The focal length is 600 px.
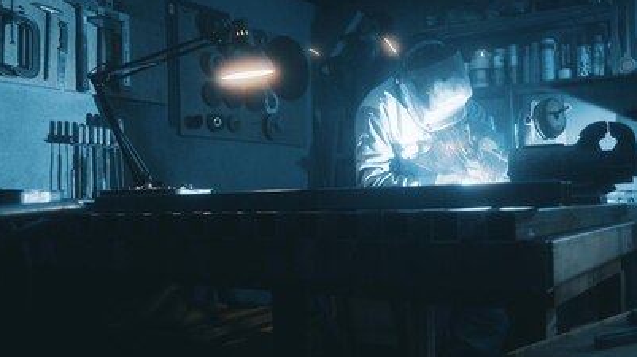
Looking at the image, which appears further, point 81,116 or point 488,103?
point 488,103

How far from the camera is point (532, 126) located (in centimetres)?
400

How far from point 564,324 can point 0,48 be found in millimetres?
3068

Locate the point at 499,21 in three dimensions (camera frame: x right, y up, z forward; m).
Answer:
(1.25, 1.09, 3.99)

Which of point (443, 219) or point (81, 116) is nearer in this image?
point (443, 219)

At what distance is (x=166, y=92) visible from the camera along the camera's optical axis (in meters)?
3.68

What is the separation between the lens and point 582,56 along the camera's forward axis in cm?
369

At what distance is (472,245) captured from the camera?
3.26 ft

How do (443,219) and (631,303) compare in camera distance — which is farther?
(631,303)

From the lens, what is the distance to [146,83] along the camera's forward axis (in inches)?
139

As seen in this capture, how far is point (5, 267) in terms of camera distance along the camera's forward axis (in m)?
1.44

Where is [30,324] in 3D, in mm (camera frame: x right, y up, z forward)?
(-1046, -535, 2304)

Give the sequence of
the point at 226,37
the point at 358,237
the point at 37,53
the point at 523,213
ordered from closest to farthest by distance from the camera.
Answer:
the point at 523,213
the point at 358,237
the point at 226,37
the point at 37,53

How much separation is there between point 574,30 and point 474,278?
348 centimetres

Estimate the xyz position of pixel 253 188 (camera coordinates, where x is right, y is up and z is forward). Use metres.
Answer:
(-0.46, -0.07, 4.32)

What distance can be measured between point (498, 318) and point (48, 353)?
1708 millimetres

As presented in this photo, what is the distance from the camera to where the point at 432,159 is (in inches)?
152

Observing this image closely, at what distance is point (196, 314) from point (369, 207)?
1173 mm

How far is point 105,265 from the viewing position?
1569 millimetres

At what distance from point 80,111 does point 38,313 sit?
3.98 feet

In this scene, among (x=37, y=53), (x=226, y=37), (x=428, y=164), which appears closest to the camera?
(x=226, y=37)

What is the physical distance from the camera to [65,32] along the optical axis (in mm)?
3088

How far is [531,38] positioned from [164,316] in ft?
10.4
